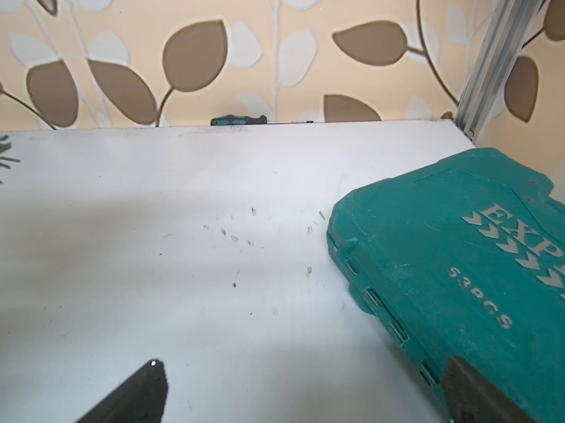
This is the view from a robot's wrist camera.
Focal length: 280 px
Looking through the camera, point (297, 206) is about 30.5 cm away.
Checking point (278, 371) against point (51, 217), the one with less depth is point (278, 371).
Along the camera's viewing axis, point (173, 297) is 22.9 cm out.
